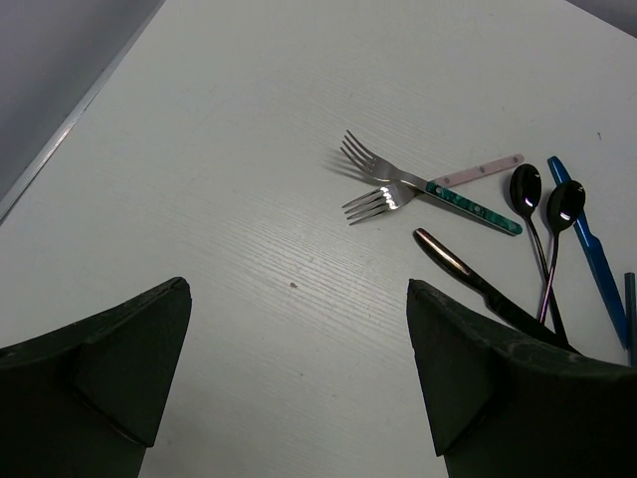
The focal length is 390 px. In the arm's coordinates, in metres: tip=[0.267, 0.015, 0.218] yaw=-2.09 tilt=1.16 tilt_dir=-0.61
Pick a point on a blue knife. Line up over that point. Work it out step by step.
Blue knife: pixel (591, 239)
Spot straight below the gripper: (260, 322)
Error right in the image ≈ 0.352 m
Error up in the image ≈ 0.092 m
Image right, in the arm's axes = (cos(yaw), sin(yaw)) = (cos(-2.09), sin(-2.09)) = (-0.496, -0.868)
Image up, in the arm's axes = (-sin(yaw), cos(yaw)) = (0.868, -0.496)
Move = error right * image right + error up * image up = 0.352 * (-0.496, -0.868) + 0.092 * (0.868, -0.496) = (-0.095, -0.351) m
Goal = tip + move = (0.267, 0.015) + (-0.095, -0.351) = (0.172, -0.336) m
Distance to move = sqrt((-0.095)^2 + (-0.351)^2) = 0.364 m
Lined up before the move (within 0.02 m)? 0.364 >= 0.02, so no
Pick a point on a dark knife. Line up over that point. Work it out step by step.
Dark knife: pixel (468, 274)
Spot straight below the gripper: (260, 322)
Error right in the image ≈ 0.202 m
Error up in the image ≈ 0.048 m
Image right, in the arm's axes = (cos(yaw), sin(yaw)) = (cos(-2.09), sin(-2.09)) = (-0.496, -0.868)
Image up, in the arm's axes = (-sin(yaw), cos(yaw)) = (0.868, -0.496)
Move = error right * image right + error up * image up = 0.202 * (-0.496, -0.868) + 0.048 * (0.868, -0.496) = (-0.059, -0.199) m
Goal = tip + move = (0.267, 0.015) + (-0.059, -0.199) = (0.208, -0.184) m
Distance to move = sqrt((-0.059)^2 + (-0.199)^2) = 0.208 m
Lined up before the move (within 0.02 m)? 0.208 >= 0.02, so no
